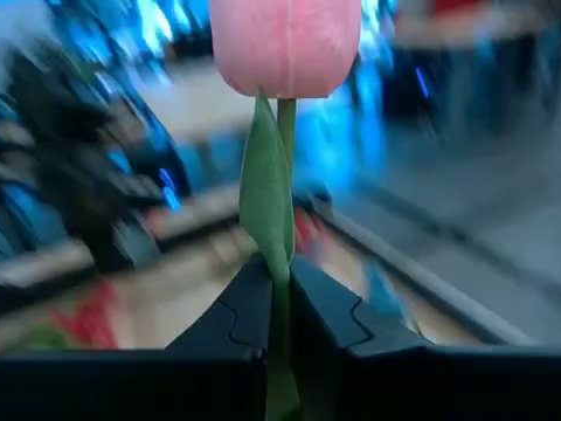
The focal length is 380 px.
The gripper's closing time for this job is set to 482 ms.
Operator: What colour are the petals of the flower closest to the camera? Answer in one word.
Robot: Pink
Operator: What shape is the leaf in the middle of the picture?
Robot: It is long and narrow, tapering to a point at the top.
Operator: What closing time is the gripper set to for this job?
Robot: 482 ms
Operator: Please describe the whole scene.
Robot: A tulip stands upright in the centre, held near the dark gripper at the bottom of the view. Behind it is a blurry indoor space with a pale surface, some colourful shapes lying on it and a grey floor to the right. Bright blue light shows across the upper part of the background.
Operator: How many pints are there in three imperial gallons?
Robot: 24 pints
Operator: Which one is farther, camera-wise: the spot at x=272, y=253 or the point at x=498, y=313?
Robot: point at x=498, y=313
